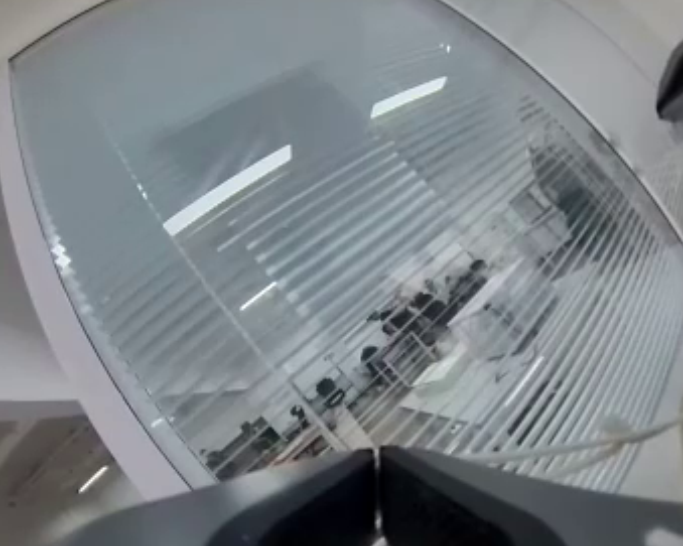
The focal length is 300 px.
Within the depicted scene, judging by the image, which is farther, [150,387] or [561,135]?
[561,135]

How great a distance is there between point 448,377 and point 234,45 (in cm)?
71.0

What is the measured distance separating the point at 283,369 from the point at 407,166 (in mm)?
364

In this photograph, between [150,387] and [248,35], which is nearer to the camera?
[150,387]

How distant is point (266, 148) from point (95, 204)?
0.27 m

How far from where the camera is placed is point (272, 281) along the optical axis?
0.39 m

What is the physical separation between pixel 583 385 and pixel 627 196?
19.86 inches

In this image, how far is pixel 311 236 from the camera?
1.368 feet

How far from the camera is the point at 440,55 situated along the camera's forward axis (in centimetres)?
59.6

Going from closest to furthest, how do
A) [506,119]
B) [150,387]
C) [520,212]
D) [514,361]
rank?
[150,387]
[514,361]
[520,212]
[506,119]

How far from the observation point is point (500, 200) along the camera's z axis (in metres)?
0.48

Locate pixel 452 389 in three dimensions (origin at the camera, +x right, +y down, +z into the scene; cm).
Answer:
(14.7, 15.4, 36.8)

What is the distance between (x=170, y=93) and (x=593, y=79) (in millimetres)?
1102

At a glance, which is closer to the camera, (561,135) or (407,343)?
(407,343)

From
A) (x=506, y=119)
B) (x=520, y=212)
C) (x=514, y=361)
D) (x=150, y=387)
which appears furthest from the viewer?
(x=506, y=119)

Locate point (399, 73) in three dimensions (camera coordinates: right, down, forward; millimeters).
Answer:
(110, -402, 553)

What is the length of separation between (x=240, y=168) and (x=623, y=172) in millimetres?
856

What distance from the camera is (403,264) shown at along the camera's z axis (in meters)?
0.42

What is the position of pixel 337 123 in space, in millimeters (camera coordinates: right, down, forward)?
(-9, -249, 488)

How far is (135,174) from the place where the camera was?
411 millimetres

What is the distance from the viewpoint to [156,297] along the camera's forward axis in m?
0.36

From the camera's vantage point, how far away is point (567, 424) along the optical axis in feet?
1.16

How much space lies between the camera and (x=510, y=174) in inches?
19.97
